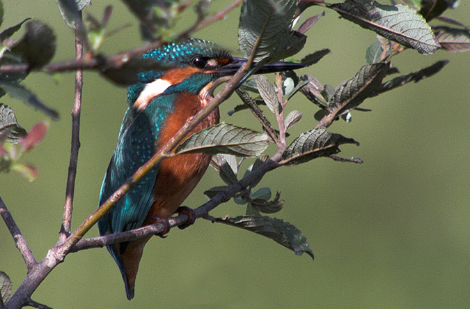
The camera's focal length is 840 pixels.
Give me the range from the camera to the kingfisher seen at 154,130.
about 14 inches

